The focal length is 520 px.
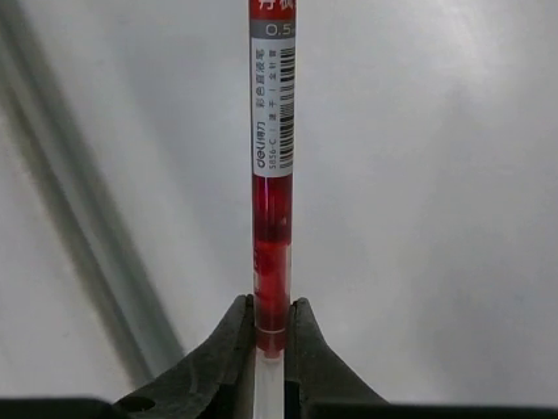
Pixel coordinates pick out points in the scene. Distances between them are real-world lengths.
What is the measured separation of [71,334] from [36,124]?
187mm

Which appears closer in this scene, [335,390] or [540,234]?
[335,390]

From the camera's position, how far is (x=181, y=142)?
389 millimetres

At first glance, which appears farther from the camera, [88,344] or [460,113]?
[88,344]

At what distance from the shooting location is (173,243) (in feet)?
1.335

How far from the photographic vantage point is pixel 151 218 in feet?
1.354

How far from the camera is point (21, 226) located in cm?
46.7

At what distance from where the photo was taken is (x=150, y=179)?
407 mm

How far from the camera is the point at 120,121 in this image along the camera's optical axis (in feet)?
1.345

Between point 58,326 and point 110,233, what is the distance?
11.3 centimetres

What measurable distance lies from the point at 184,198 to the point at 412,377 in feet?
0.691

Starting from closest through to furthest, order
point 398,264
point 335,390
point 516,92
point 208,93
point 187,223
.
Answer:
point 335,390 < point 516,92 < point 398,264 < point 208,93 < point 187,223

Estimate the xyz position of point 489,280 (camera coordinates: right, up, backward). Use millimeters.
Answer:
(129, -44, -311)

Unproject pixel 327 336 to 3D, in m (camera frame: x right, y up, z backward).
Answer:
(0.035, -0.091, -0.363)

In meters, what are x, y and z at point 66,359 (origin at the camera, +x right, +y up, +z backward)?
(-0.197, -0.139, -0.473)

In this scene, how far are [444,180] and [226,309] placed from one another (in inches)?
7.46

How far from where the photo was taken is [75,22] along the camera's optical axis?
41.3 centimetres

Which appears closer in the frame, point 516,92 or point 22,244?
point 516,92

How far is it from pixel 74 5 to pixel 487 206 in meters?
0.340

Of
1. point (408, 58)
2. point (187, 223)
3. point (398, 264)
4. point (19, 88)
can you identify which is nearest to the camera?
point (408, 58)

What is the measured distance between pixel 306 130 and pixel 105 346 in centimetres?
26.3

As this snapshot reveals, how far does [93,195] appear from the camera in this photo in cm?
43.5

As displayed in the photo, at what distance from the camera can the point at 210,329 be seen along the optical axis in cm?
40.6
